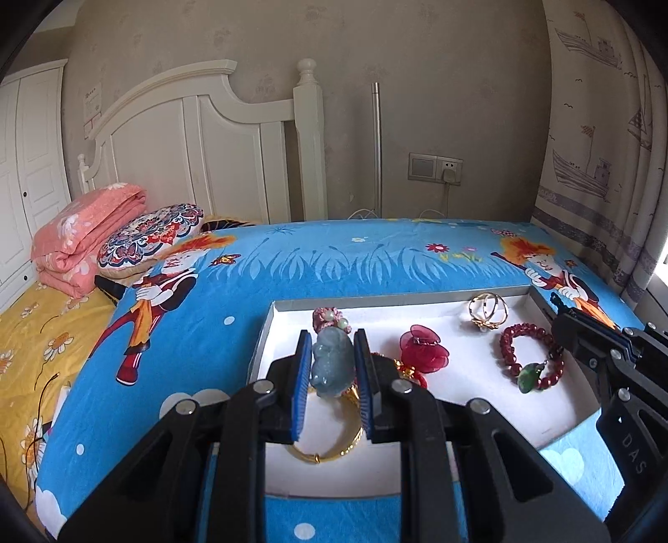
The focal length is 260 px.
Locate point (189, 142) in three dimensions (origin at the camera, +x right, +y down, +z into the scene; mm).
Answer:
(-525, -486, 746)

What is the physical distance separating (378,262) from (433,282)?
82 millimetres

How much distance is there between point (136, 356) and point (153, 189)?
3.246 ft

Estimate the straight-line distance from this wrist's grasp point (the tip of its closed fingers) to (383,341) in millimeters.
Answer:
105

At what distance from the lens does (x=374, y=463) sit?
0.438 feet

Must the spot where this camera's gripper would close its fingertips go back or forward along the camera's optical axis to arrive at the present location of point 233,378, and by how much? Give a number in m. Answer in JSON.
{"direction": "forward", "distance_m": 0.066}

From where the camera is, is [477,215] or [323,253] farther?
[477,215]

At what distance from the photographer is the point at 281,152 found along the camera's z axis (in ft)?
2.382

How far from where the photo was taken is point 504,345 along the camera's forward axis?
0.631 feet

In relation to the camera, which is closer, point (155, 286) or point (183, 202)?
point (155, 286)

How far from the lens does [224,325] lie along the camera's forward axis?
9.95 inches

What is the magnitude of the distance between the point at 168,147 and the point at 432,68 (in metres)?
0.972

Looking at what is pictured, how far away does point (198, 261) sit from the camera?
362mm

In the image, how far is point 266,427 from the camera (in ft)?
0.203

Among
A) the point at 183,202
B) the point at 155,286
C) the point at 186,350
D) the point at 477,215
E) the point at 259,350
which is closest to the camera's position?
the point at 259,350

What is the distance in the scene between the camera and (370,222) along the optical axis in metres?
0.466

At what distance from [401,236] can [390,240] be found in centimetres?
2.8

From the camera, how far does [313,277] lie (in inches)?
12.76

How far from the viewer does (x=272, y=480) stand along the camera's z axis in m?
0.123

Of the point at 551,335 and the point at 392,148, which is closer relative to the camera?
the point at 551,335

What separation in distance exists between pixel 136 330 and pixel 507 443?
346mm

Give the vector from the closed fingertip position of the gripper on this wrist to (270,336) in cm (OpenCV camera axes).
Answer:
(-5.4, 1.8, 8.4)

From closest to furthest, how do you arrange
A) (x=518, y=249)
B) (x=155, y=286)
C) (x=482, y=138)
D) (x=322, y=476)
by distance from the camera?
(x=322, y=476), (x=155, y=286), (x=518, y=249), (x=482, y=138)

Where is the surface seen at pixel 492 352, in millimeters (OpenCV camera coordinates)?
(148, 72, 199)

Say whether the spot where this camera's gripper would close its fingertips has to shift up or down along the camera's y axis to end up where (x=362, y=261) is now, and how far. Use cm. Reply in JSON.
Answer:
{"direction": "up", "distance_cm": 5.4}

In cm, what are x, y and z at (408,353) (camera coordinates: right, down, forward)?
(5.9, 6.2, 19.1)

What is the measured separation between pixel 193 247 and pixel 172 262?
52 mm
